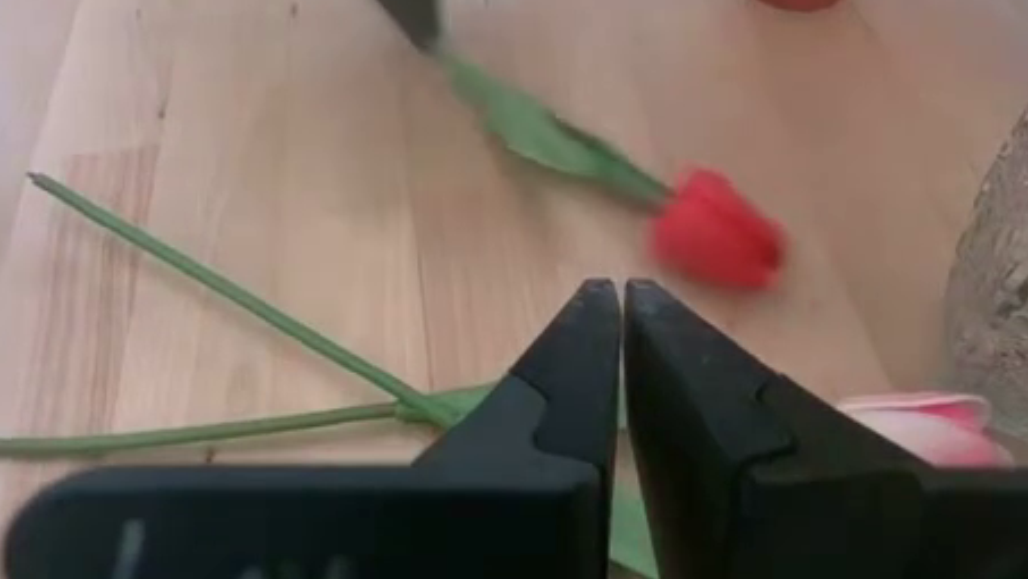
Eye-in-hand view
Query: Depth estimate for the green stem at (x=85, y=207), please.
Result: 259 millimeters.
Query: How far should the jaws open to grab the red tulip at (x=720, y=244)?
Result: 42 millimeters.
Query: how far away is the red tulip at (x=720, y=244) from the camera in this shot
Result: 239 millimeters.
